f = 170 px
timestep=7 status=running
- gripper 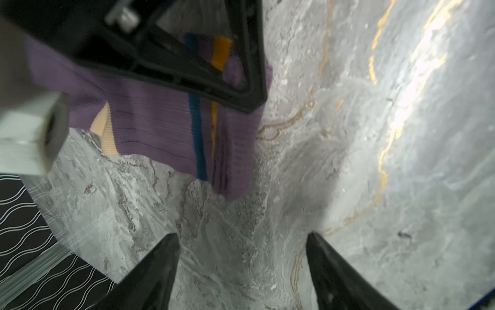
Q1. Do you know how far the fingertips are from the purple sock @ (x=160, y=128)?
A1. 10.3 centimeters.

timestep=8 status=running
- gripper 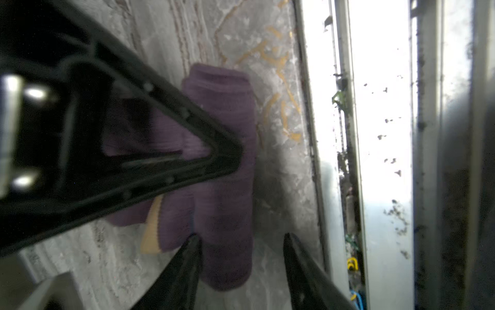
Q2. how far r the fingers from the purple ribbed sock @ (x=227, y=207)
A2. 2.5 centimeters.

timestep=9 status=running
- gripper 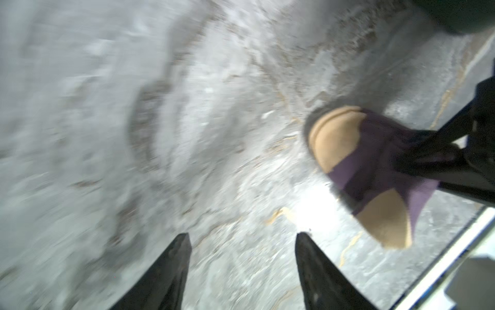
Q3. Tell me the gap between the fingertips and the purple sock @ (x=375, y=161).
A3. 17.3 centimeters.

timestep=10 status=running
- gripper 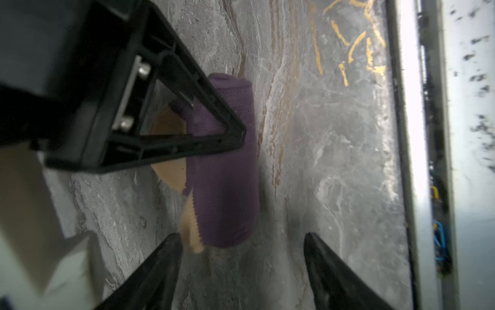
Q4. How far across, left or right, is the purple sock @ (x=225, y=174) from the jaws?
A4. 1.1 centimeters left.

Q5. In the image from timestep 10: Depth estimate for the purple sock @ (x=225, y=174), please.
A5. 11.0 centimeters.

